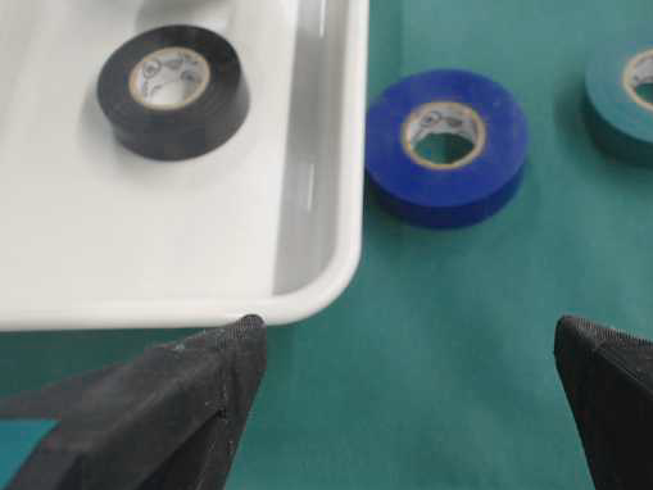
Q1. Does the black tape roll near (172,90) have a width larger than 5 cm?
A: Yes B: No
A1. A

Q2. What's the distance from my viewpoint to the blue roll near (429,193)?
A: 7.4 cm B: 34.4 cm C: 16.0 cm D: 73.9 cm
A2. B

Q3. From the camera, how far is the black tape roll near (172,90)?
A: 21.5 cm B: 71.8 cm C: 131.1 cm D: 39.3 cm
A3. D

